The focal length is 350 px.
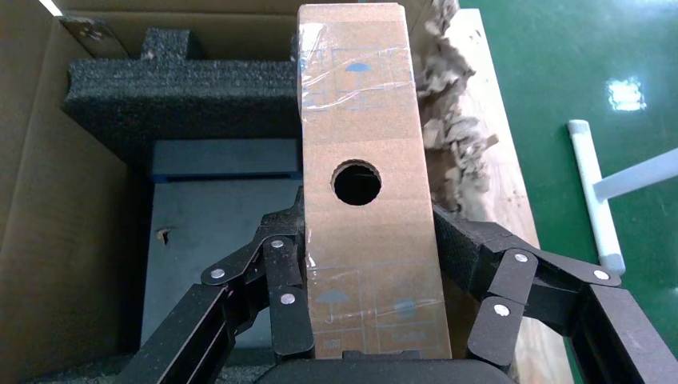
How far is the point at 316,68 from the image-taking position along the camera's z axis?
142 mm

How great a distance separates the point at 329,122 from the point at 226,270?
0.220 feet

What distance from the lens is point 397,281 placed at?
0.122 m

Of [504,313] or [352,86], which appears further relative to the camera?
[352,86]

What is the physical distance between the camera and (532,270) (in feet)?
0.325

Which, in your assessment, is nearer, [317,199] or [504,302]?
[504,302]

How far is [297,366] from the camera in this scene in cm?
6.7

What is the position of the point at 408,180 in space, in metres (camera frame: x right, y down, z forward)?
(0.025, -0.006, 0.132)

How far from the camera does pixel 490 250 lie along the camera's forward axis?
0.110m

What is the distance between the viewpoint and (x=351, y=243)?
0.124m

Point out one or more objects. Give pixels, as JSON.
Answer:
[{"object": "box", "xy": [364, 184]}]

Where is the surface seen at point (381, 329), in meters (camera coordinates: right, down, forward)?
(0.014, 0.045, 0.117)

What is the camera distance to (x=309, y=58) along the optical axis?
14.4cm

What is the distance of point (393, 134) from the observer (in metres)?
0.136

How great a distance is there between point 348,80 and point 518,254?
0.090 m

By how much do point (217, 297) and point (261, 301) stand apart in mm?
22

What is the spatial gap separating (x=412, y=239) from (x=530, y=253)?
38 millimetres
